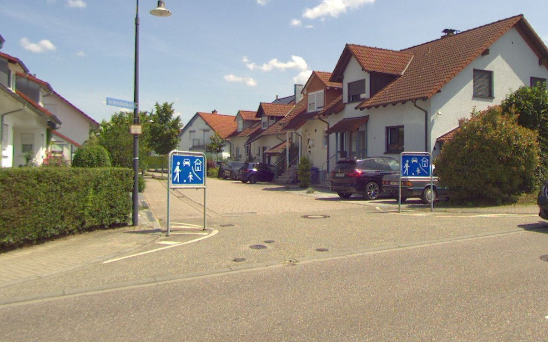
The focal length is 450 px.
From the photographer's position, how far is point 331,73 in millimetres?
25962

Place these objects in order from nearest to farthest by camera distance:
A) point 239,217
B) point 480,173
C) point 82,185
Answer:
1. point 82,185
2. point 239,217
3. point 480,173

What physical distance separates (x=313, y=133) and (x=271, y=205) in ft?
57.2

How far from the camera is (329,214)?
11.9 m

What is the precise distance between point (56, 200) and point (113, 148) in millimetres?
20171

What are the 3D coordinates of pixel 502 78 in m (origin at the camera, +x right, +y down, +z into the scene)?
(11.50, -4.47, 22.02)

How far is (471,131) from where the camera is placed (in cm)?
1348

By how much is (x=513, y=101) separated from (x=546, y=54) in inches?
445

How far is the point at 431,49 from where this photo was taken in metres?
24.3

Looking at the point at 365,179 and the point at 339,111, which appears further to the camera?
the point at 339,111

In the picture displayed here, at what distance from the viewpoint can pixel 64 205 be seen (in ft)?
26.7

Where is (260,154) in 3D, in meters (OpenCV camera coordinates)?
(-1.34, -1.64, 45.44)

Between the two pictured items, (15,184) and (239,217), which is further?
(239,217)

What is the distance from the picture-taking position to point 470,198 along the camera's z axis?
45.2 ft

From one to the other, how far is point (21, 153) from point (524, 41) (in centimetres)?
2769

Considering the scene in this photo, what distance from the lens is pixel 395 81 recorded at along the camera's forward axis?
74.9 ft

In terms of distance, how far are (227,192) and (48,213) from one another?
43.1ft

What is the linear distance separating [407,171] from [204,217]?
5.87 meters

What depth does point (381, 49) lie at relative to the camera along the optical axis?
2524cm

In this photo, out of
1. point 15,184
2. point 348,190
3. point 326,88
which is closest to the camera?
point 15,184

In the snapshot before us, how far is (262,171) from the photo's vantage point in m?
33.7

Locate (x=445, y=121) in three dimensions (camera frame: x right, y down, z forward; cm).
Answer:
(789, -220, 2031)

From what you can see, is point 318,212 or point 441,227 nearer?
point 441,227
